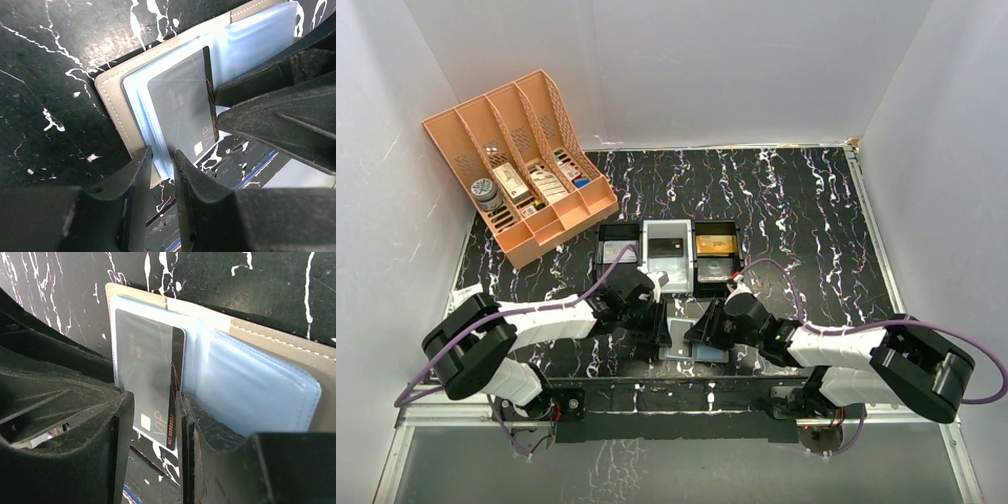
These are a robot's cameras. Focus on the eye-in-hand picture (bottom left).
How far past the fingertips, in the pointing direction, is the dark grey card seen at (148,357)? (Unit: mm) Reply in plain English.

In the gripper's forward direction, the gap from the tips to the dark grey card seen at (148,357) measures 23mm.

